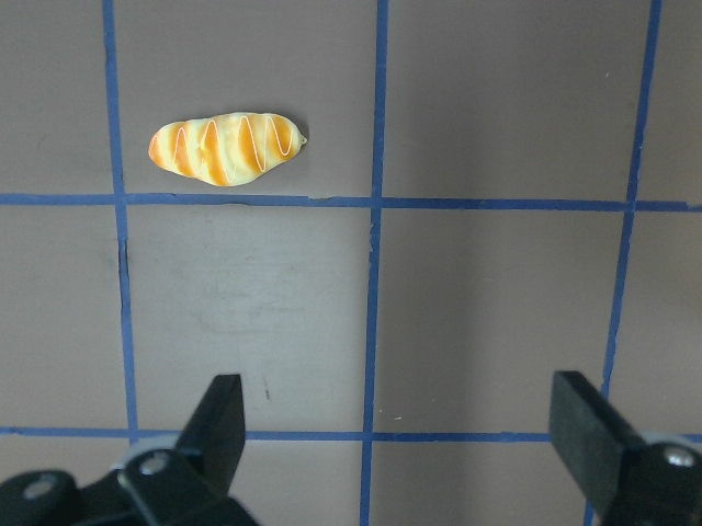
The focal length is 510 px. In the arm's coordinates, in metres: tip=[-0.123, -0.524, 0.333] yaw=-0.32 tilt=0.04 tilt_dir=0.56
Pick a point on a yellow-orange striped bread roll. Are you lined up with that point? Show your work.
Yellow-orange striped bread roll: at (223, 150)
Spot straight below the gripper: (372, 239)
Offset right in the picture ≈ -0.127 m
Offset up in the picture ≈ 0.083 m
Picture right, in the arm's axes = (cos(yaw), sin(yaw)) = (cos(-0.32), sin(-0.32)) = (0.949, -0.315)
Picture up, in the arm's axes = (-sin(yaw), cos(yaw)) = (0.315, 0.949)
Move = offset right × picture right + offset up × picture up = -0.127 × (0.949, -0.315) + 0.083 × (0.315, 0.949) = (-0.094, 0.119) m
New position = tip + move = (-0.123, -0.524) + (-0.094, 0.119) = (-0.217, -0.405) m
Length of the move = √((-0.094)² + 0.119²) = 0.152 m
Lined up (within 0.02 m)? 0.152 ≥ 0.02, so no
